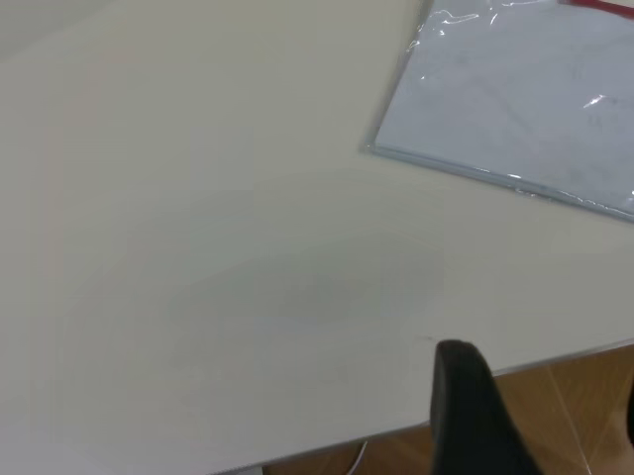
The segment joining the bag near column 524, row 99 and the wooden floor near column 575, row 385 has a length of 86.6 centimetres.
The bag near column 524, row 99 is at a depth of 52.4 centimetres.
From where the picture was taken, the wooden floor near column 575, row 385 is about 121.6 centimetres away.
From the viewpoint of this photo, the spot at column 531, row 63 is 53.9 centimetres away.
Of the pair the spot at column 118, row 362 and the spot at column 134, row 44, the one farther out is the spot at column 134, row 44.
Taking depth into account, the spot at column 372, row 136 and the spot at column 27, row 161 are 30.6 centimetres apart.
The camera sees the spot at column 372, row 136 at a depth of 52.7 centimetres.
